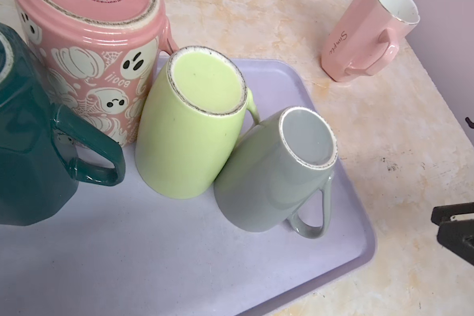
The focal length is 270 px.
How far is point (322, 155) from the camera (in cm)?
20.2
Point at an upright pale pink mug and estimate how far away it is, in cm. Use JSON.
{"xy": [367, 33], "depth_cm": 34.6}
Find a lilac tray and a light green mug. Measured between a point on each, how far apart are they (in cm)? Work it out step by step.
Lilac tray: at (127, 278), depth ≈ 21.1 cm
Light green mug: at (190, 129), depth ≈ 17.5 cm
Offset across the image ≈ 11.6 cm
Depth offset = 21.1 - 17.5 = 3.6 cm
Distance = sqrt(offset across the image^2 + depth offset^2) = sqrt(11.6^2 + 3.6^2) = 12.1 cm
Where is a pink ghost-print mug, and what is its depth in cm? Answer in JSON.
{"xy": [90, 46], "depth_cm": 14.9}
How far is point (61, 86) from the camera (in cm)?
17.6
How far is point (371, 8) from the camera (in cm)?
33.1
